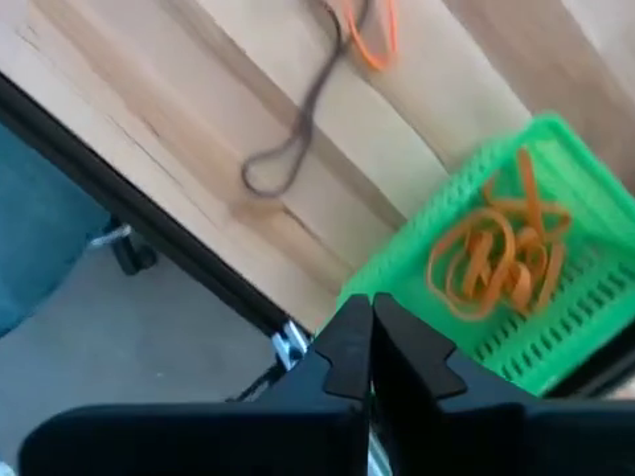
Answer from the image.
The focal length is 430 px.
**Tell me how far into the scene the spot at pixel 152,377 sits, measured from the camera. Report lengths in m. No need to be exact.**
It's roughly 1.27 metres from the lens.

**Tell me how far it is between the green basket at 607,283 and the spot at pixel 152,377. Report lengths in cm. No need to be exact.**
Around 128 centimetres.

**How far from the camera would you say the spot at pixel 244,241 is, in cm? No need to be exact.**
Around 25 centimetres.

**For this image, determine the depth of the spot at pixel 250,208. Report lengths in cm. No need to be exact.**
25 centimetres, roughly.

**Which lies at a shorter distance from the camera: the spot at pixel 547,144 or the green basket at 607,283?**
The spot at pixel 547,144 is in front.

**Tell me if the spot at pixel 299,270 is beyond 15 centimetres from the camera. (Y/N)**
Y

